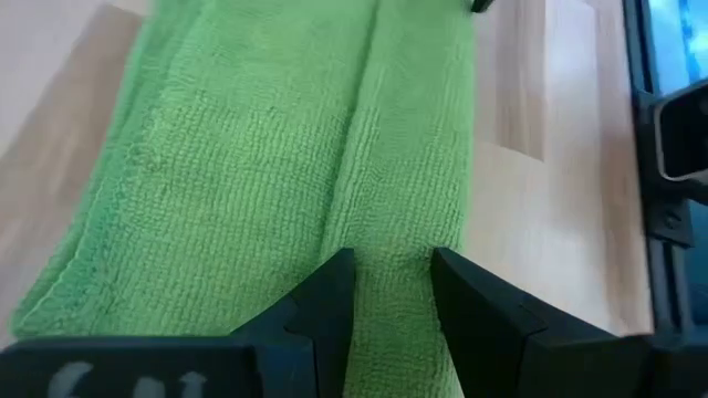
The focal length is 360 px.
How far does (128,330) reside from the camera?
0.314 feet

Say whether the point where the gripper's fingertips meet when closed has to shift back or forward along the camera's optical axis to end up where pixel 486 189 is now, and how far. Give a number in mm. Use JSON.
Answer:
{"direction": "forward", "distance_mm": 39}

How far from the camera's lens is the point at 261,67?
0.416ft

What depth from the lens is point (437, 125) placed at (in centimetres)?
12.9

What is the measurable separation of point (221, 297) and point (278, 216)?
2.9cm

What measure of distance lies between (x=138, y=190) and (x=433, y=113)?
0.10 metres

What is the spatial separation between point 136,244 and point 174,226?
0.01 meters

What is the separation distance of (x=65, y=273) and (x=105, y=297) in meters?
0.01

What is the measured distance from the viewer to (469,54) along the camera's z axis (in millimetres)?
143

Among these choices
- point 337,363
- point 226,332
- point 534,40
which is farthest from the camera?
point 534,40

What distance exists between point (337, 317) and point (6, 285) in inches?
3.51

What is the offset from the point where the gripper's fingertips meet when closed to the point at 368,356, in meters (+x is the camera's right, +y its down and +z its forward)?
(-0.007, 0.026, -0.004)

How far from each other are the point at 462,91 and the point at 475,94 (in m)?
0.03

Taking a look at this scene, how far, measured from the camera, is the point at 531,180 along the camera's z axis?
15.7cm

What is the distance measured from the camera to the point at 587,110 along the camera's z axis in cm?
17.8

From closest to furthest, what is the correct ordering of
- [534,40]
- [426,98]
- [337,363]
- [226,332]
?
1. [337,363]
2. [226,332]
3. [426,98]
4. [534,40]

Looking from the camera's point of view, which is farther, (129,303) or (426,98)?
(426,98)

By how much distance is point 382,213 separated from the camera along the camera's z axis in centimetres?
11.5

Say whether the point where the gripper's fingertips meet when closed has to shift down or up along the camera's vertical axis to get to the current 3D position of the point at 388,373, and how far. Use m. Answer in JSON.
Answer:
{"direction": "down", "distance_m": 0.031}

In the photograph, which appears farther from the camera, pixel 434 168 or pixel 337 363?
pixel 434 168

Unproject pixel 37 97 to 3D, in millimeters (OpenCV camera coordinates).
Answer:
(-96, -31, 106)

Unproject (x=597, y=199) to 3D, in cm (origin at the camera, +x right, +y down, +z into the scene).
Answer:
(11.2, -0.1, 16.5)

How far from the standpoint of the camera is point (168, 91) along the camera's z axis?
0.11 m

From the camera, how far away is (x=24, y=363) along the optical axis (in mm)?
36

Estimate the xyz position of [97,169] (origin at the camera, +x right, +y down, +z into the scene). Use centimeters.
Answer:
(-7.6, -1.0, 10.4)

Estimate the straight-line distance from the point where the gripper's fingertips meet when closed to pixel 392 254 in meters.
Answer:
0.004

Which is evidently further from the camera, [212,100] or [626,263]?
[626,263]
